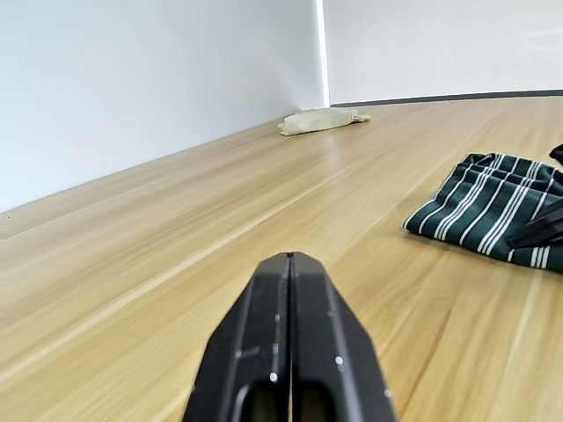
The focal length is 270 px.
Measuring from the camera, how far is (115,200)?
0.466 m

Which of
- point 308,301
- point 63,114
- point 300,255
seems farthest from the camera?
point 63,114

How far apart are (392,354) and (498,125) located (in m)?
0.512

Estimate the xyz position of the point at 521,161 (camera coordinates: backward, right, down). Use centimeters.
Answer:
(-28.6, 25.4, -7.5)

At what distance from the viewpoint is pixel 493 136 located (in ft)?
1.410

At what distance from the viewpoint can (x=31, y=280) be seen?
0.295 meters

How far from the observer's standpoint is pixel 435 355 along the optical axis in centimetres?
15.5

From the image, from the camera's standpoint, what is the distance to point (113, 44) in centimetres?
53.3

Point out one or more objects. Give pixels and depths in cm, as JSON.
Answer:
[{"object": "shirt", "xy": [493, 212], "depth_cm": 23.9}, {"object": "crumpled cream cloth", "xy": [320, 122], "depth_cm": 67.0}]

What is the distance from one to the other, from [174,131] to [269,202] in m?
0.450

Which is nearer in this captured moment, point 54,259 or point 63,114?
point 54,259

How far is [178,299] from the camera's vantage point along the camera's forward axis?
0.761 ft

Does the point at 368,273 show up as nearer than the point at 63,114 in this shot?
Yes

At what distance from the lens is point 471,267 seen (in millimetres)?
207

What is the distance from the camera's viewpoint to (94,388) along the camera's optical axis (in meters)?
0.174

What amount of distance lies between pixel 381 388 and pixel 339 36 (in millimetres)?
1063

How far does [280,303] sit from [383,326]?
137mm

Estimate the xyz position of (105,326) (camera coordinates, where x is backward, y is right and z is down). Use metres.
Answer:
(-0.218, -0.148, 0.079)
